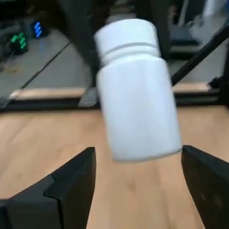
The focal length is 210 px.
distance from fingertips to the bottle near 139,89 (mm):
34
